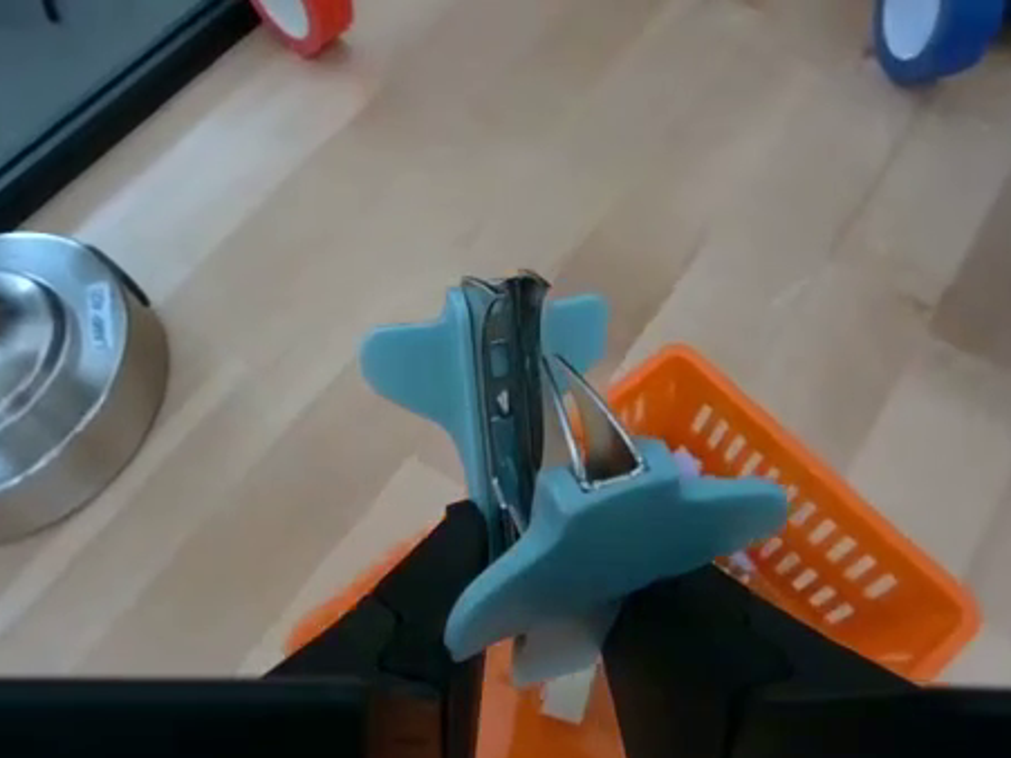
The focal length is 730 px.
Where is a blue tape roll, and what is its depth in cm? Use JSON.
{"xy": [935, 34], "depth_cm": 32.3}
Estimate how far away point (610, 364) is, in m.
0.29
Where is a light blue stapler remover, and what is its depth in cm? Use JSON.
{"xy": [606, 523], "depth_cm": 7.0}
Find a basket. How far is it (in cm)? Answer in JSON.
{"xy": [846, 575], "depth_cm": 21.7}
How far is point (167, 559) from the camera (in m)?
0.27
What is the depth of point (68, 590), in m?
0.27
